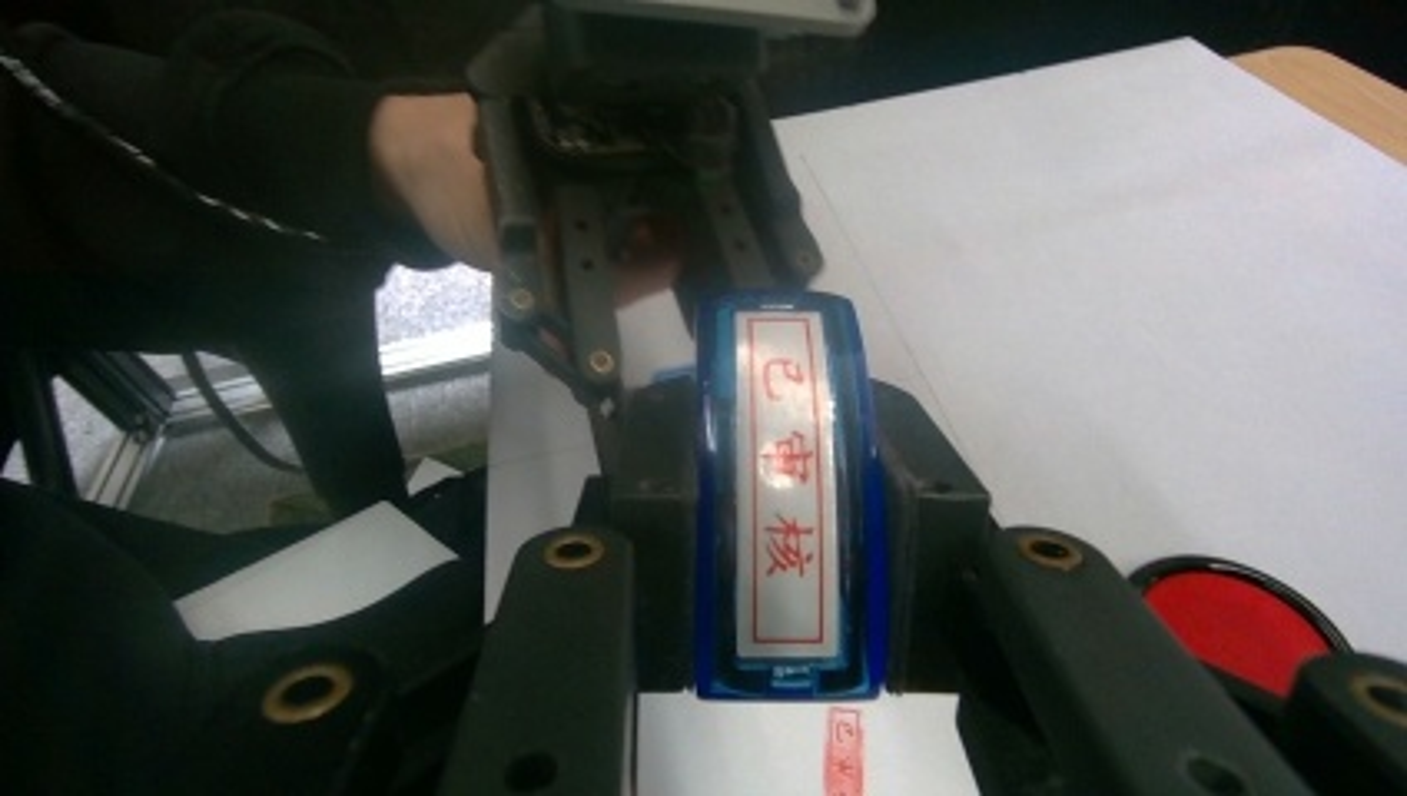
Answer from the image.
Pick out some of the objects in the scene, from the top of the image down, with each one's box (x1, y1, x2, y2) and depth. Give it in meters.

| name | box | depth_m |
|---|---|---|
| white paper sheet | [488, 43, 1407, 796] | 0.340 |
| white paper sheet | [176, 504, 455, 640] | 0.344 |
| red ink pad | [1132, 557, 1351, 700] | 0.228 |

